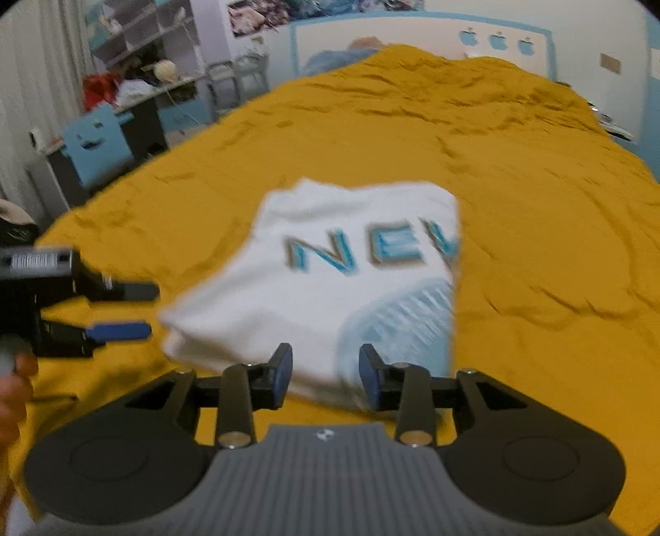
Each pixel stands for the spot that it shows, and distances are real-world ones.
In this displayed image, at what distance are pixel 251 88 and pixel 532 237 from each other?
76.11 inches

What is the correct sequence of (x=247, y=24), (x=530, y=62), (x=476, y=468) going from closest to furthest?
1. (x=476, y=468)
2. (x=530, y=62)
3. (x=247, y=24)

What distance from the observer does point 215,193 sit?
545 mm

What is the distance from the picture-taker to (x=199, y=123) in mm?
1722

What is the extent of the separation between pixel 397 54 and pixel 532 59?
0.86 metres

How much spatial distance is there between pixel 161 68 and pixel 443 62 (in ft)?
5.52

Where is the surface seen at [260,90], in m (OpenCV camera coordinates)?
(-0.434, -1.216, 1.697)

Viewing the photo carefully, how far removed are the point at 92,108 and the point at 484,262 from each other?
3.00 meters

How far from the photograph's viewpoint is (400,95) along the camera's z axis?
1.06 metres

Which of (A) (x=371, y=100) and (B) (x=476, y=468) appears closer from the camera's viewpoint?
(B) (x=476, y=468)

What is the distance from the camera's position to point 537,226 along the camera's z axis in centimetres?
36.0

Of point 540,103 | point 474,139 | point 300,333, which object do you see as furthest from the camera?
point 540,103

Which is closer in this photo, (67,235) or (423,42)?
(67,235)

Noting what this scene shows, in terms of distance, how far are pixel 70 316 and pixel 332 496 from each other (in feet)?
1.57

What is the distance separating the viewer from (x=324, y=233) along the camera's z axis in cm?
34.0

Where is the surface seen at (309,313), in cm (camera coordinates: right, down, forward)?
(-1.4, 2.8, 24.7)

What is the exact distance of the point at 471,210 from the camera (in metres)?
0.41

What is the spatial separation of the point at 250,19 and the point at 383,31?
93.2cm

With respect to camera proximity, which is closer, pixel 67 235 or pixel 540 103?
pixel 67 235

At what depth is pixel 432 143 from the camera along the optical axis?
2.072ft

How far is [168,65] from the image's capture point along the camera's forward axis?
4.769 feet

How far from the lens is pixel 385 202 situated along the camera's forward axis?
37.9 centimetres

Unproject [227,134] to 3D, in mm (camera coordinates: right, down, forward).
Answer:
(-300, -436, 828)
